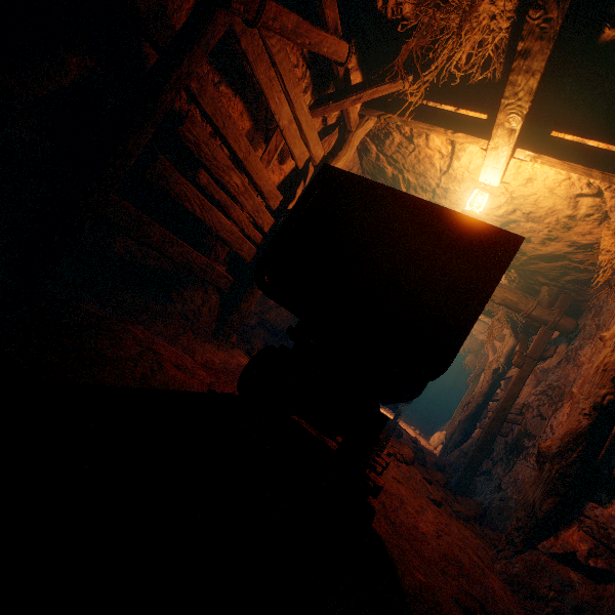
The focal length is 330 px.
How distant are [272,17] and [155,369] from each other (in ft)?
9.96

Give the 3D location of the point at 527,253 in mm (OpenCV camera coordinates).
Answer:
(4084, -1011, 6107)

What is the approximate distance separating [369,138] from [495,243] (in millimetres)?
5366

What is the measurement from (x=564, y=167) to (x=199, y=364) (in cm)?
478

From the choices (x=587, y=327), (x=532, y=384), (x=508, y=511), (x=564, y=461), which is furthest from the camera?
(x=532, y=384)

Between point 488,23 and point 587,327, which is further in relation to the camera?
point 587,327

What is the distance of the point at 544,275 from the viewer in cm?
658

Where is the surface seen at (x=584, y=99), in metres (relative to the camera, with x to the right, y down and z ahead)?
(2.92, -2.20, 3.43)

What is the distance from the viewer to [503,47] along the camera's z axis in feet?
10.8

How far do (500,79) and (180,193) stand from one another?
142 inches

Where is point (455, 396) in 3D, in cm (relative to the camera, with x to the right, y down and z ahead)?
(904, 541, 2024)

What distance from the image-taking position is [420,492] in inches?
168

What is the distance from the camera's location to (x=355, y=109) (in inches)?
183

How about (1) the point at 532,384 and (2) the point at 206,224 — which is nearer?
(2) the point at 206,224

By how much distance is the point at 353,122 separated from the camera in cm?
478

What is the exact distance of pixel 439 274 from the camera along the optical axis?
1430 mm

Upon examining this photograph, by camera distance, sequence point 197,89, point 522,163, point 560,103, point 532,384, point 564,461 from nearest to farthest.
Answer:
point 197,89 < point 564,461 < point 560,103 < point 522,163 < point 532,384

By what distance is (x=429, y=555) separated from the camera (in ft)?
8.84

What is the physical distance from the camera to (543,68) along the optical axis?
9.48ft

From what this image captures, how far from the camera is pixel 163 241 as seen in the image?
3364 millimetres

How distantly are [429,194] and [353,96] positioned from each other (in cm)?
271

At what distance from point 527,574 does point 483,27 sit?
5117 mm

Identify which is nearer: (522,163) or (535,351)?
(522,163)
